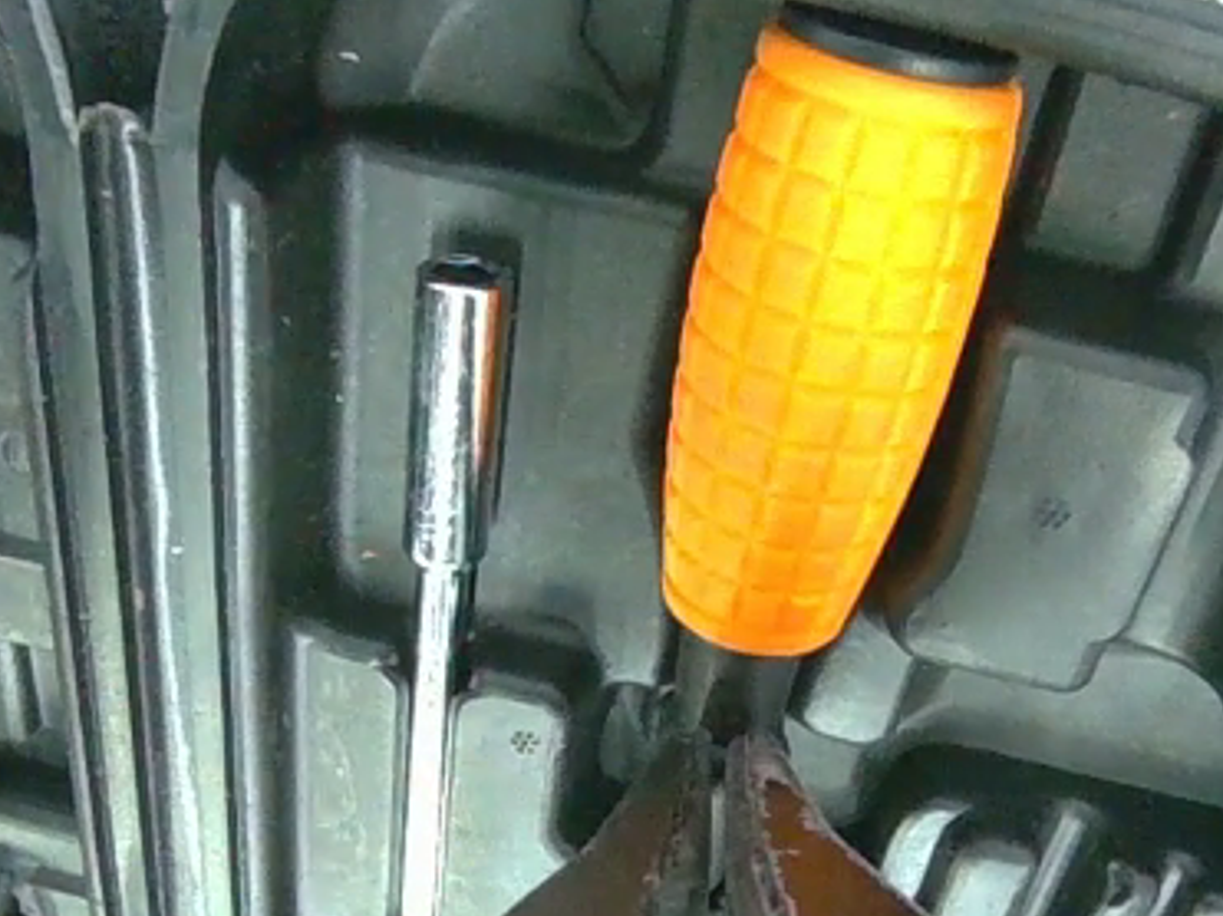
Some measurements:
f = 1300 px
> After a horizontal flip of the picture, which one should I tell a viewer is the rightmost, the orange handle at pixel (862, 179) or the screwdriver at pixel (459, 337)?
the screwdriver
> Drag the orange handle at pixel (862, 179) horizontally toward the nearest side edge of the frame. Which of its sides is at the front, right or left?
right
